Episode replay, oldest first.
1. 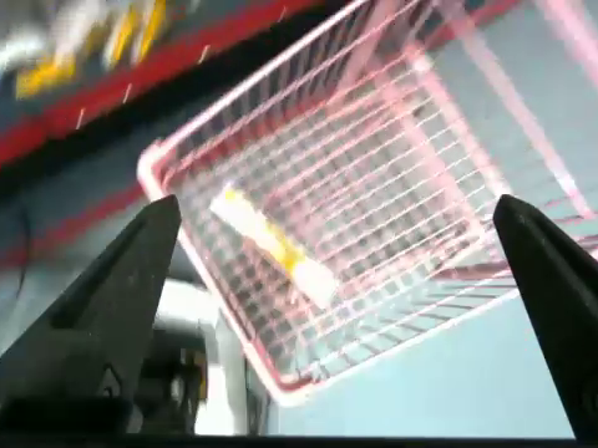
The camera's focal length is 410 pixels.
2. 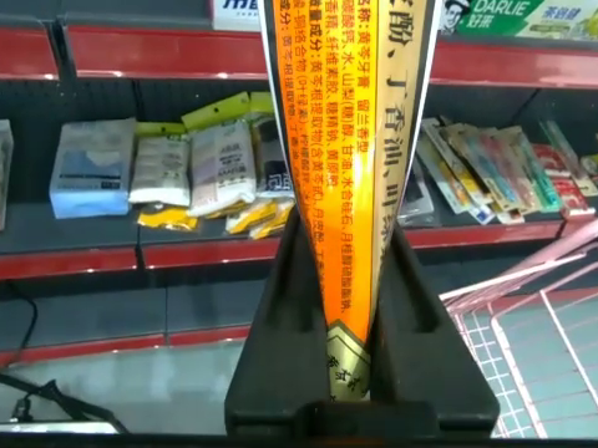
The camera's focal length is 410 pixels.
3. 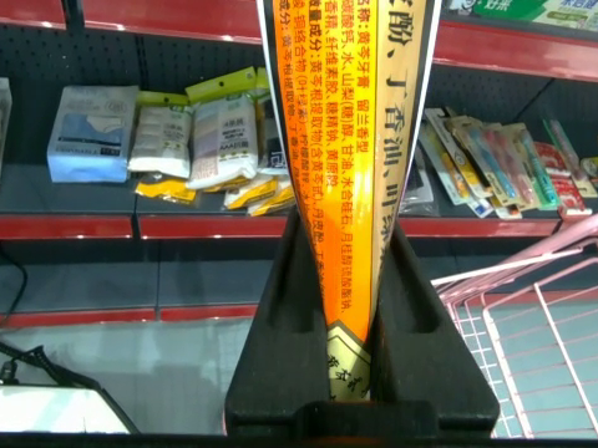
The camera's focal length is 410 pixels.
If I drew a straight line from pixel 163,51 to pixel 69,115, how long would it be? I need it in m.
0.200
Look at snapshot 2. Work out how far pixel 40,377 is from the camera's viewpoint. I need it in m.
1.016
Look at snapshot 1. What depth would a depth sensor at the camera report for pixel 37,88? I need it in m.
0.690
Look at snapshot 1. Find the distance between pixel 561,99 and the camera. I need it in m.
1.192
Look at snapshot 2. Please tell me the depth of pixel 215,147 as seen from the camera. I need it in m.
0.744
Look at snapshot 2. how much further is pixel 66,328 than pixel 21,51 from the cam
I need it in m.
0.646
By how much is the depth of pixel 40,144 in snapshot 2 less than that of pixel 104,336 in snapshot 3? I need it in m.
0.304
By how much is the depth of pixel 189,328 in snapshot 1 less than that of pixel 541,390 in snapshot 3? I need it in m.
0.329
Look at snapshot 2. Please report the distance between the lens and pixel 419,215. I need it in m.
0.785
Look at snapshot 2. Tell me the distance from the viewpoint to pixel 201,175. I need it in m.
0.728
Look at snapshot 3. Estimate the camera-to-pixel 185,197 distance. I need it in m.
0.711
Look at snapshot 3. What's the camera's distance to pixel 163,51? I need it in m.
0.747
